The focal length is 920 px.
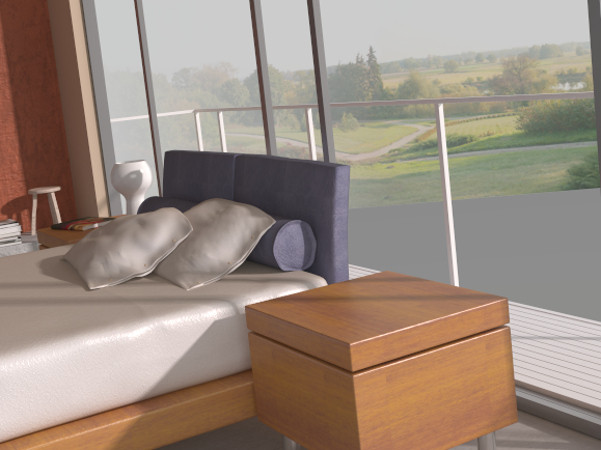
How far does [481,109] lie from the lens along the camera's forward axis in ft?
75.1

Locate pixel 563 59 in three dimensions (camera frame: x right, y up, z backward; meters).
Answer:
(6.52, 4.11, -22.33)

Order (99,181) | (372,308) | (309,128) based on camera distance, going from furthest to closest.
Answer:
(99,181) → (309,128) → (372,308)

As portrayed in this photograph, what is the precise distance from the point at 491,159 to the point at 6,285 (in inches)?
801

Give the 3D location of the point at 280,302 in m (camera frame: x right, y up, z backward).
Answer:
(-0.06, -0.25, -2.97)

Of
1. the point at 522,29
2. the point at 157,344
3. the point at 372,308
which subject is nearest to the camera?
the point at 372,308

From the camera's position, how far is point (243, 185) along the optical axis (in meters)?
3.96

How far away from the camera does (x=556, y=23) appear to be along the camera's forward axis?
22.2m

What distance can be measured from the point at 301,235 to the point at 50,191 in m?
4.13

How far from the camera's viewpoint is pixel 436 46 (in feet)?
74.8

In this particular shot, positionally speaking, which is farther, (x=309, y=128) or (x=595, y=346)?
(x=309, y=128)

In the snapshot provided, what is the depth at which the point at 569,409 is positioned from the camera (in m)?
3.12

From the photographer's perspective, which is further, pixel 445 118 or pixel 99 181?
pixel 445 118

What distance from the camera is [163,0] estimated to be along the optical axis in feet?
78.1

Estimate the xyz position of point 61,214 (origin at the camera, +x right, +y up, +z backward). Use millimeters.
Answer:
(-1894, 91, -7470)

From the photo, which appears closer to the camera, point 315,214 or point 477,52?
point 315,214

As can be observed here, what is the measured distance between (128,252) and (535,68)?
2036 centimetres

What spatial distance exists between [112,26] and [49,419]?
73.8ft

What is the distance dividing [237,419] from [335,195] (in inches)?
33.8

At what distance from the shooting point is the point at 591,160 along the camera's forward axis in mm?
22658

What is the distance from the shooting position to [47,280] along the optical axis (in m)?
3.75

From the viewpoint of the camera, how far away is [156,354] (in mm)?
2951

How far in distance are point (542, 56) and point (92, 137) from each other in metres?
17.6
